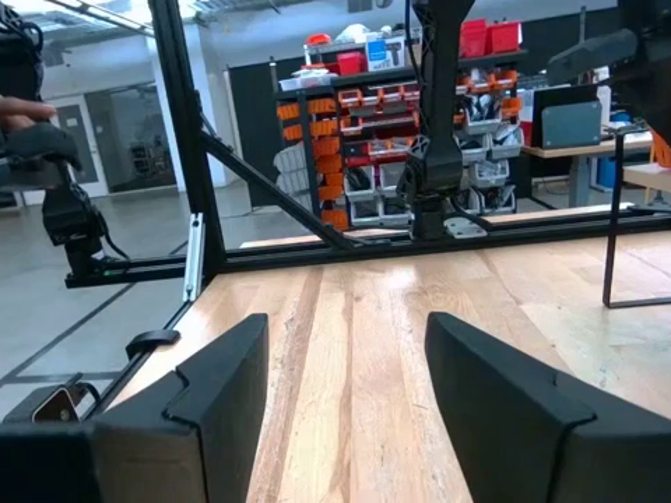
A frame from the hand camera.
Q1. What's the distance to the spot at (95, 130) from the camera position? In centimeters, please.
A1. 481.8 centimeters or so.

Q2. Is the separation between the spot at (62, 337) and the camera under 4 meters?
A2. Yes.

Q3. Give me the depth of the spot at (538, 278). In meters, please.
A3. About 0.594 meters.

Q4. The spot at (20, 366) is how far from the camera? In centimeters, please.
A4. Approximately 217.5 centimeters.

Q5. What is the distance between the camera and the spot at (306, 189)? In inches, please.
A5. I'd estimate 112.0 inches.

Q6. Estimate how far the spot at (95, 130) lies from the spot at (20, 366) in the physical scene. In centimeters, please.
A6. Best guess: 343.7 centimeters.

